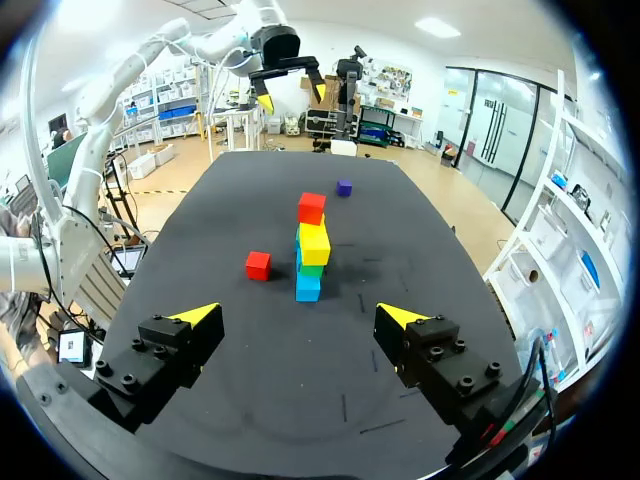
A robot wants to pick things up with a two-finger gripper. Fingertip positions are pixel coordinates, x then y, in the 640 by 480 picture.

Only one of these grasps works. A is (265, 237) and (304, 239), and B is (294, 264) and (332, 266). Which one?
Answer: B

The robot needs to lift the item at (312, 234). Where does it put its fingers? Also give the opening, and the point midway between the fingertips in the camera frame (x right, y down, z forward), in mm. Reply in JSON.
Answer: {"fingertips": [[293, 226], [329, 226]], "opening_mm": 47, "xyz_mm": [7, -8, 274]}

